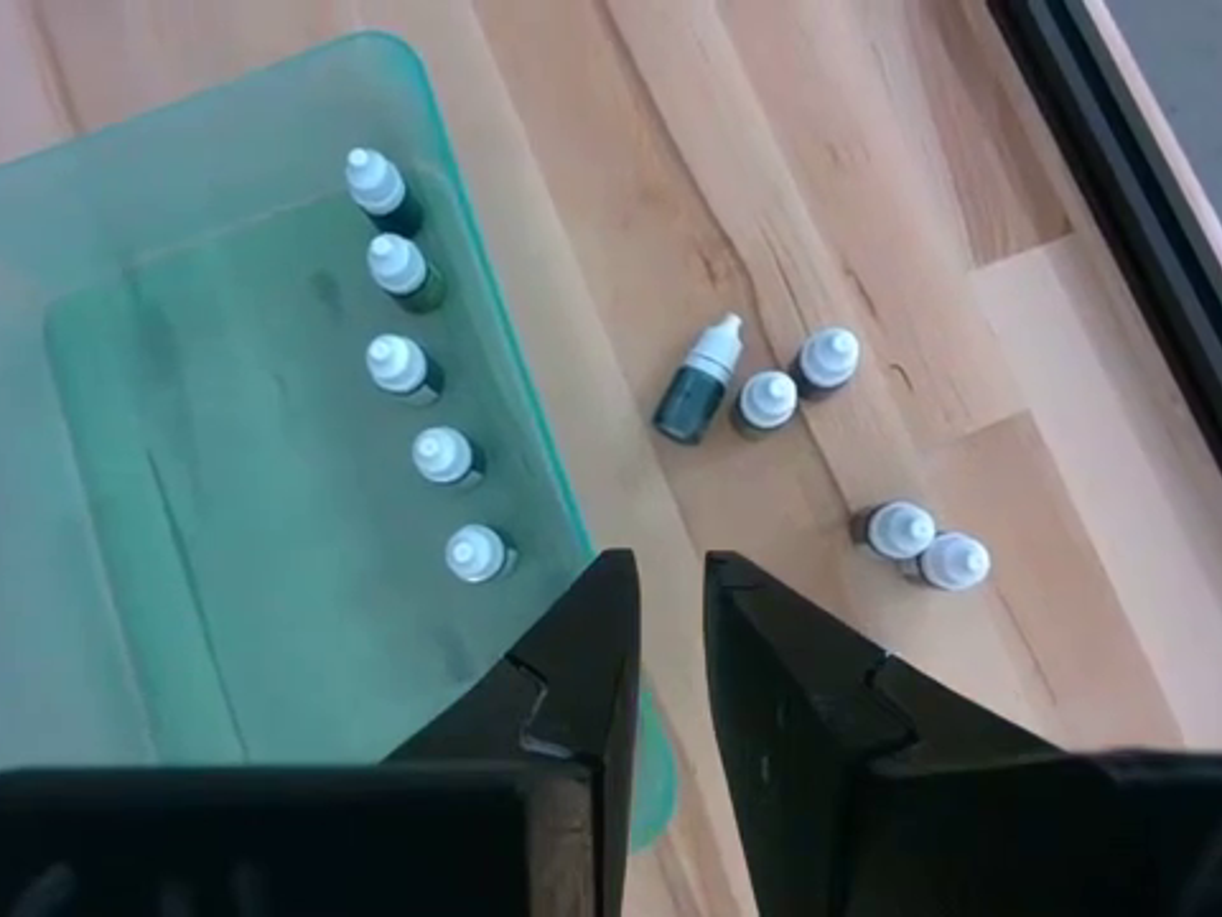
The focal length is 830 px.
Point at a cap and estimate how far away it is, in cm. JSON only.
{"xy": [375, 182], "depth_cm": 27.8}
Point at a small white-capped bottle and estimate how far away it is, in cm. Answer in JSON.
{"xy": [403, 370], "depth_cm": 27.1}
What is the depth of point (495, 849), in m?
0.035
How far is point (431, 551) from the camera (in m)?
0.299
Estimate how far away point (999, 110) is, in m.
0.312
